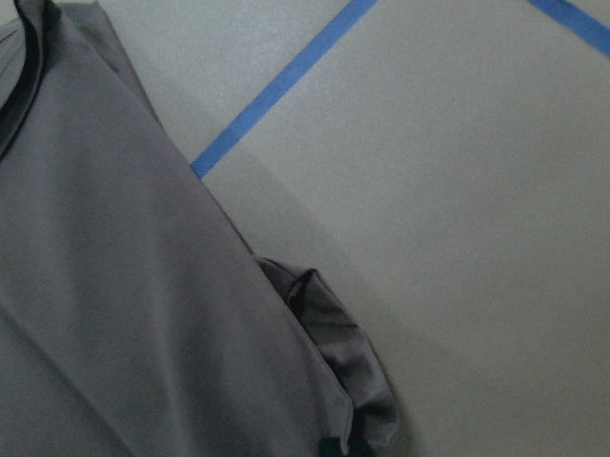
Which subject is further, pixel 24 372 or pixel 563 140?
pixel 24 372

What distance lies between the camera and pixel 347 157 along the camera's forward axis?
0.666 feet

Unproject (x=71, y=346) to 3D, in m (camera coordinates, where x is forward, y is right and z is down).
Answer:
(0.213, -0.114, 0.058)

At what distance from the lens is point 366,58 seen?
20.9 cm

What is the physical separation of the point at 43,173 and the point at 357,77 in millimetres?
174

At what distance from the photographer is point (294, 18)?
221mm

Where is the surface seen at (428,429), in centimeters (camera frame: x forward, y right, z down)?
(17.7, 4.9, 8.2)

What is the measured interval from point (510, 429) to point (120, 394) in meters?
0.169

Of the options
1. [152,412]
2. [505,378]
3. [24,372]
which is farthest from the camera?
[24,372]

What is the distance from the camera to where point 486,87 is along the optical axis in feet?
0.636

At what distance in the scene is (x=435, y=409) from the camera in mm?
178

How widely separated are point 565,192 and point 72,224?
23.2 centimetres

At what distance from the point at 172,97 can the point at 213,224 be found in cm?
7.4

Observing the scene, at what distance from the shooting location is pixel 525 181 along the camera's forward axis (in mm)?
184

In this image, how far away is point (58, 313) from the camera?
21.8 centimetres

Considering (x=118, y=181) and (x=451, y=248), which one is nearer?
(x=451, y=248)

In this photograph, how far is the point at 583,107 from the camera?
0.183 meters

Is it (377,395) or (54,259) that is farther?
(54,259)

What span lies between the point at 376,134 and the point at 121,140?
0.130 metres

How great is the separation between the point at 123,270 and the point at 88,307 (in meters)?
0.025

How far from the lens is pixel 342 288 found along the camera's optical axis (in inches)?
7.63

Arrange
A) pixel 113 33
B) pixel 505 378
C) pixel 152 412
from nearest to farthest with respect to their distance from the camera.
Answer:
pixel 505 378
pixel 152 412
pixel 113 33

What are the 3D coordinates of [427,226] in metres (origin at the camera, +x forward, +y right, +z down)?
(0.190, 0.052, 0.000)
